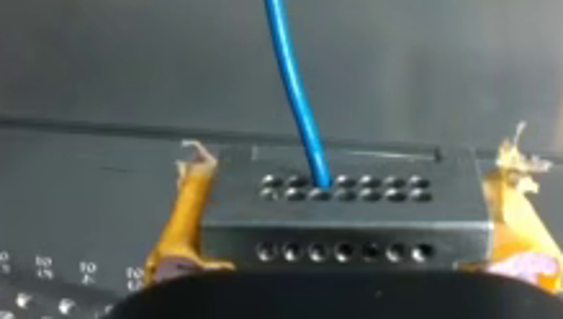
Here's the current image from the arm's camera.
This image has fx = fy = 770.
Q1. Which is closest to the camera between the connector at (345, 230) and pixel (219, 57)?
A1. The connector at (345, 230)

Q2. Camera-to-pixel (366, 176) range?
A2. Roughly 12.2 centimetres

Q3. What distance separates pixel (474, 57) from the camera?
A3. Roughly 22.6 centimetres

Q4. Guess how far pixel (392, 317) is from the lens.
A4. Roughly 8.0 centimetres

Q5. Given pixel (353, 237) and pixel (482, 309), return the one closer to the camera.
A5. Pixel (482, 309)

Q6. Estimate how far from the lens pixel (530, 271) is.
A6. Roughly 11.7 centimetres

